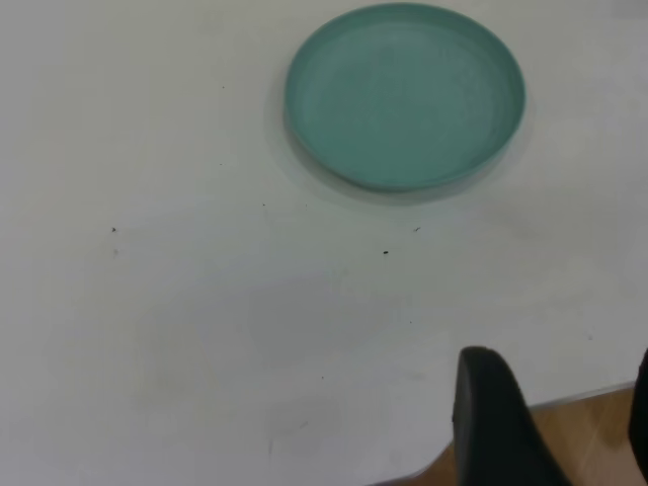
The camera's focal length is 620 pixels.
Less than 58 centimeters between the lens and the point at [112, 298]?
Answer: yes
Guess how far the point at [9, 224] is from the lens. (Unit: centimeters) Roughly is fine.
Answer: approximately 49 centimeters
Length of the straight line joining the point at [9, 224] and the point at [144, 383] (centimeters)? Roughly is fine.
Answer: approximately 18 centimeters
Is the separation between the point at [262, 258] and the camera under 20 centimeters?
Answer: no
